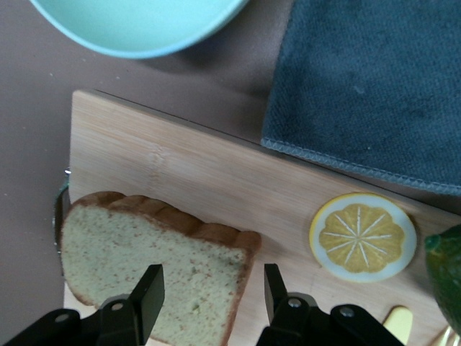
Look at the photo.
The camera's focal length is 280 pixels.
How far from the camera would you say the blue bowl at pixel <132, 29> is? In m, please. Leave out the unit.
0.140

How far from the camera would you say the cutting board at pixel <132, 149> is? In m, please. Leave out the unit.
0.189

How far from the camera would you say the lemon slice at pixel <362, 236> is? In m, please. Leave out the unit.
0.163

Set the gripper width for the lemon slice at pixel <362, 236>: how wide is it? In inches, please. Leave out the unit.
2.3

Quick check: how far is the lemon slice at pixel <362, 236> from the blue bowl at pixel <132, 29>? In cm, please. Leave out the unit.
16.9

